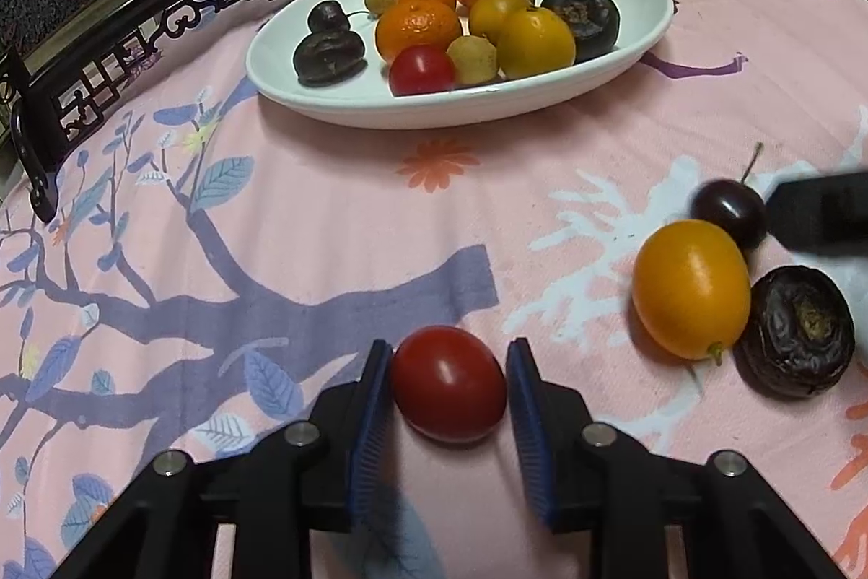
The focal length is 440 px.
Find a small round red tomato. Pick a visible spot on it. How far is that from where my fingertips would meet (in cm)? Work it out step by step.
Where the fingertips would meet: pixel (446, 353), depth: about 13.1 cm
Small round red tomato: pixel (449, 387), depth: about 10.2 cm
Forward = object depth - fingertip depth = 10.2 - 13.1 = -2.9 cm
Right of the fingertips: about 0.1 cm
Down from the fingertips: about 0.1 cm
Straight-line distance = sqrt(forward^2 + right^2 + down^2) = sqrt((-2.9)^2 + 0.1^2 + 0.1^2) = 2.9 cm
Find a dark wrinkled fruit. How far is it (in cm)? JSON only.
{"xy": [794, 348], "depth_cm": 9.1}
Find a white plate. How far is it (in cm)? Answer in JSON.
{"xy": [365, 104], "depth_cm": 16.1}
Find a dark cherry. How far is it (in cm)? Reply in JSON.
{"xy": [729, 205], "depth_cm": 12.3}
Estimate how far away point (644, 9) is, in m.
0.213
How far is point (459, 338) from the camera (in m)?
0.112
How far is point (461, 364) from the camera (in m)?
0.105
